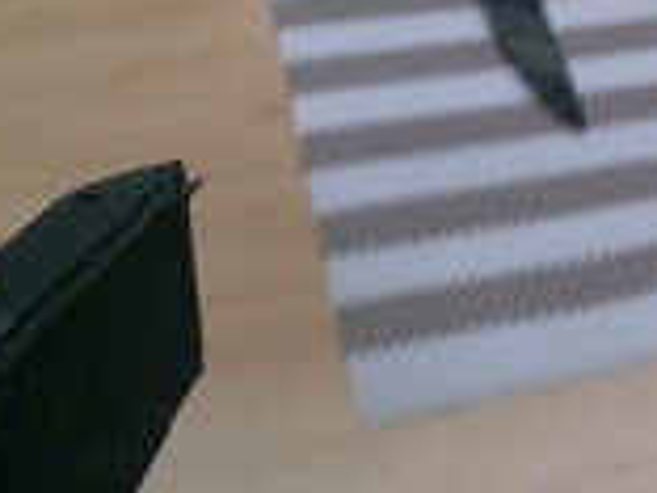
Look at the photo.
i need the depth for the spot at (520,490)
Answer: 16.5 centimeters
Checking: how far is the spot at (427,309) from my camera right now?
Answer: 18.6 centimeters
Range to the spot at (473,419)?
Answer: 17.3 centimeters
in the picture how much farther away the spot at (574,149) is than the spot at (2,368)
Answer: 13.9 centimeters
What's the z-distance of the spot at (545,242) from the camera?
Answer: 19.3 centimeters
how far away is the spot at (305,191) from the camera in this shot
Answer: 20.3 centimeters
